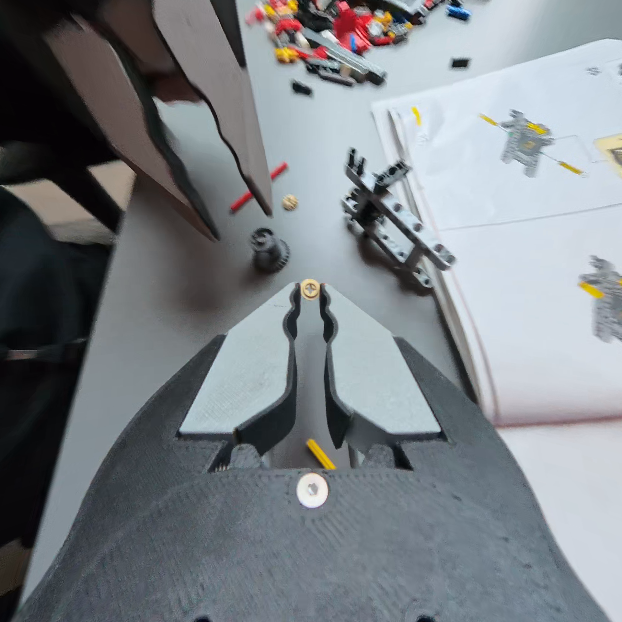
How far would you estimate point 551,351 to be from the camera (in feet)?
0.449

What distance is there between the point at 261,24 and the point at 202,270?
1.054 feet

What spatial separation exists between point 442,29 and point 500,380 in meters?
0.328

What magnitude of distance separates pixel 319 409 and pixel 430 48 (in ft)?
1.103

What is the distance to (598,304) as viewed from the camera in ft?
0.473

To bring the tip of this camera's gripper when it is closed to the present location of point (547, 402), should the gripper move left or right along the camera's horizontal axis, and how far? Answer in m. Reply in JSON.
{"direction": "right", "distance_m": 0.118}

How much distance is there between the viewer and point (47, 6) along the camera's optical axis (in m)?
0.107

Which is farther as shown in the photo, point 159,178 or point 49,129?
point 49,129

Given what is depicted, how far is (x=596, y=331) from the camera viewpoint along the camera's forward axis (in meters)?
0.138

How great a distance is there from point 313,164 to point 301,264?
3.87 inches

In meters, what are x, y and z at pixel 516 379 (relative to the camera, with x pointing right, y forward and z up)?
(0.105, 0.133, -0.035)

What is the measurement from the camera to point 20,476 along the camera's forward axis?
21.3cm

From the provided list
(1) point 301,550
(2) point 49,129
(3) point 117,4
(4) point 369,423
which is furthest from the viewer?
(2) point 49,129

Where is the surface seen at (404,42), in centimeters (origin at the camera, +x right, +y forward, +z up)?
(9.1, 25.5, 26.2)

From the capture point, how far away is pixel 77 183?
0.381 metres

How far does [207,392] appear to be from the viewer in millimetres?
74

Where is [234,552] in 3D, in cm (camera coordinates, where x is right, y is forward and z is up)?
(-1.2, 4.2, -3.9)

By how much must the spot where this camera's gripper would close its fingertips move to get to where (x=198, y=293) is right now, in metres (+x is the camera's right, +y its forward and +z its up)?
(-0.089, 0.055, 0.000)

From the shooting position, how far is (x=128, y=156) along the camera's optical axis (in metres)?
0.129

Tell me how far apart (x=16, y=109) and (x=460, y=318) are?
1.458 ft

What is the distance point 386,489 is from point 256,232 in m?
0.174

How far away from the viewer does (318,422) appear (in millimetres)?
160

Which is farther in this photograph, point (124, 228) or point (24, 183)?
point (24, 183)

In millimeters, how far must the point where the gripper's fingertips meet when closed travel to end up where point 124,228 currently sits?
208

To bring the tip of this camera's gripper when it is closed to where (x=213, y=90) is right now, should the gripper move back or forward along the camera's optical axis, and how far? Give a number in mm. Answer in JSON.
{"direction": "back", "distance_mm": 32}

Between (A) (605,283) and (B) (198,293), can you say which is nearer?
(A) (605,283)

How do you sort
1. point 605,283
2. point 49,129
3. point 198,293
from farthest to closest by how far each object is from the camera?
point 49,129, point 198,293, point 605,283
